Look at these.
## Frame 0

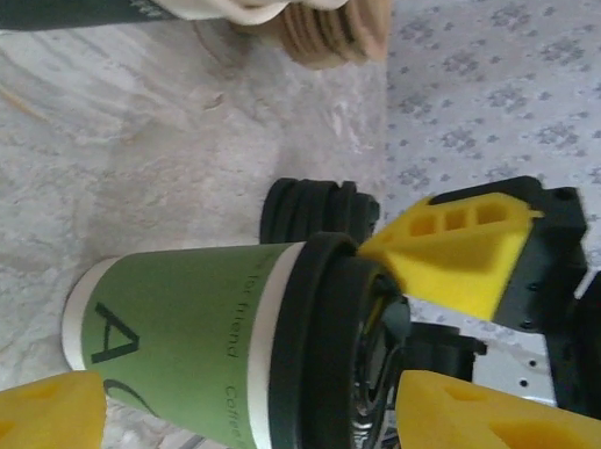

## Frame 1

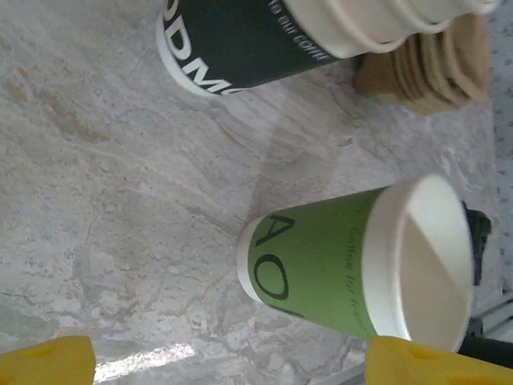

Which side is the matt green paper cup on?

right

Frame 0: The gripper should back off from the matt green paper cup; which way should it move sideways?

right

